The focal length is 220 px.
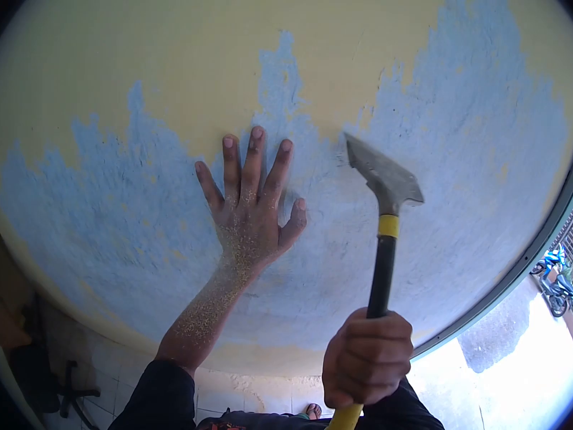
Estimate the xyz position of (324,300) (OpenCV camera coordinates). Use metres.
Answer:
(0.079, 0.179, 0.432)

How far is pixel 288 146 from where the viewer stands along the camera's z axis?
0.22m

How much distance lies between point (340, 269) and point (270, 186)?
210mm

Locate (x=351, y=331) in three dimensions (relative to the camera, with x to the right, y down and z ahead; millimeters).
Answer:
(52, 96, 156)

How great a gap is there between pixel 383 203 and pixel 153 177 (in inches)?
10.56

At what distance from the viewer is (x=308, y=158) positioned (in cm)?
23.5

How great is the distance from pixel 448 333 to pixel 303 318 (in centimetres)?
93.2

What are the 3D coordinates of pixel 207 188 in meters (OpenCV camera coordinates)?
(-0.090, -0.030, 0.241)

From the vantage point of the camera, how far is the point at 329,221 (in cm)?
29.3

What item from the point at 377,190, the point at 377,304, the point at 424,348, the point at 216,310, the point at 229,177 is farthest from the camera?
the point at 424,348

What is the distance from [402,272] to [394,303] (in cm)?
14.0

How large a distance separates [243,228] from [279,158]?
0.299 feet

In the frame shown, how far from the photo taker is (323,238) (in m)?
0.31

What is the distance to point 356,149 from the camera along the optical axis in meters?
0.20

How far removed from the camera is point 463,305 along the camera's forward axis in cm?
59.4

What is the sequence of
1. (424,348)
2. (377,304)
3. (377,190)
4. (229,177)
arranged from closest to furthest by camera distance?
(377,304) → (377,190) → (229,177) → (424,348)

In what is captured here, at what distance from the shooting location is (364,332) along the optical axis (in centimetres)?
14.7

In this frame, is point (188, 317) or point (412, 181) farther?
point (188, 317)

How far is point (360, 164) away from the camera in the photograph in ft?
0.65

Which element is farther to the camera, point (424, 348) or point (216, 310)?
point (424, 348)

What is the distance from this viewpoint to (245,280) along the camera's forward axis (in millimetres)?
277

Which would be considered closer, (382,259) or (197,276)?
(382,259)

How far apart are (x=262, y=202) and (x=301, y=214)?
0.05m
